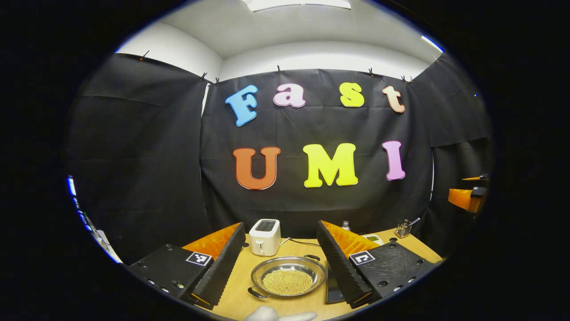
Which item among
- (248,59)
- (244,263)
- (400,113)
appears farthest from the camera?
(248,59)

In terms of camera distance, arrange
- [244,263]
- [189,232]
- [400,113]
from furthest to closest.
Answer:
[400,113] → [189,232] → [244,263]

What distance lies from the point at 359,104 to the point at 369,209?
0.845 meters

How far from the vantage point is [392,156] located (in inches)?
30.17

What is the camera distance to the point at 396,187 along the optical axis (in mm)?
731

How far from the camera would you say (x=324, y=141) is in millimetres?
885

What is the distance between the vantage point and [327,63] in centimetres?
98.5

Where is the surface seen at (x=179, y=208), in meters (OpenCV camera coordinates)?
(-0.633, 0.312, 0.650)

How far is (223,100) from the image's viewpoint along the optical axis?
3.230 feet

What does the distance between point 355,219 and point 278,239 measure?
505 mm

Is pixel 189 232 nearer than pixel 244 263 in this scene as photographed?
No

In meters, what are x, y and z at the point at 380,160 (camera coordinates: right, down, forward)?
(0.628, -0.020, 0.784)

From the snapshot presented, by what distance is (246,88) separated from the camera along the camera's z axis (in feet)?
3.234

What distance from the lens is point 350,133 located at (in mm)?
875

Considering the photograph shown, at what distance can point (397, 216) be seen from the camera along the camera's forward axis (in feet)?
2.270

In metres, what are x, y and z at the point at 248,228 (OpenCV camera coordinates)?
(-0.238, 0.481, 0.827)

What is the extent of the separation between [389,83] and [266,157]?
128.7 centimetres

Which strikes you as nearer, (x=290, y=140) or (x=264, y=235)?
(x=264, y=235)

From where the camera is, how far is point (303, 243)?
0.663 meters

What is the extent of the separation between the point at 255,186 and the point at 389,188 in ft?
2.891

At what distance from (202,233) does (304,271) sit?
712 mm

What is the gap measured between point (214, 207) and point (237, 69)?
1.509 metres
